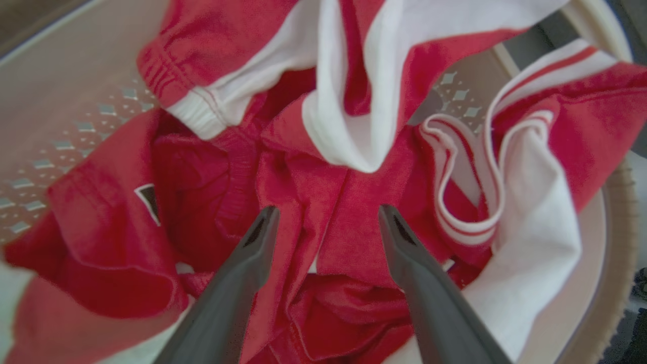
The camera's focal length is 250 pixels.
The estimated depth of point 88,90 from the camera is 4.6 inches.
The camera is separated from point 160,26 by 4.7 inches.
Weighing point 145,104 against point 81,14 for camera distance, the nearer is point 81,14.
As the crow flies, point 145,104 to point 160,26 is 2.1 inches.
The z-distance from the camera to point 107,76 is 4.7 inches.
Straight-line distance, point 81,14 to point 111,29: 0.5 inches.
